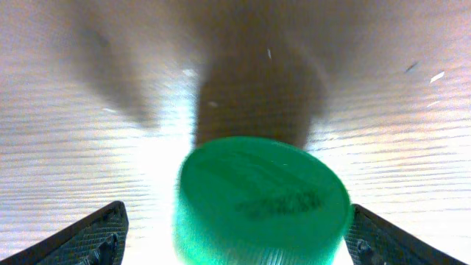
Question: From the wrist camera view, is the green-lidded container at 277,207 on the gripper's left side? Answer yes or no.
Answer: No

